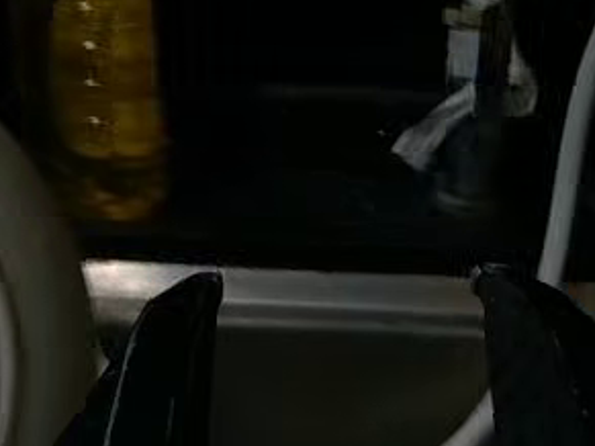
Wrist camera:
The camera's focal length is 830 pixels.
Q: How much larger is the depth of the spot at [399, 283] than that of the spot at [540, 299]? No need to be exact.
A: 33 cm
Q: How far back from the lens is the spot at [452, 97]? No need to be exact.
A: 39 cm
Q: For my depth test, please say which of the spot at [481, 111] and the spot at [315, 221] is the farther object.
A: the spot at [315, 221]
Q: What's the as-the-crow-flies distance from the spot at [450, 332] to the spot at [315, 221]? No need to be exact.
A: 9 cm
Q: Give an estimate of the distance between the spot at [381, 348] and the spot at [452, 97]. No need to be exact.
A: 13 cm
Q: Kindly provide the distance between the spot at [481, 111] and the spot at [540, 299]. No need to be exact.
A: 29 cm
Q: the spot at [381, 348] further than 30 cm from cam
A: yes
